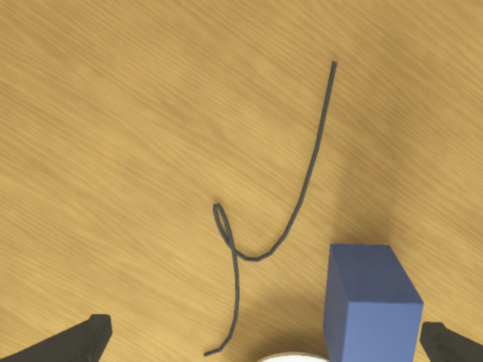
* **the block camera depth:** 32.4 cm.
* **fingertip-to-spot at (421, 205) distance:** 30.9 cm.
* **tool-frame up/down offset to the spot at (458, 73):** 6.5 cm up.
* **distance, fingertips to the spot at (388, 17):** 29.7 cm.
* **side offset from the fingertips to the block:** 9.0 cm right.
* **sensor-to-spot at (458, 73) distance:** 35.0 cm.
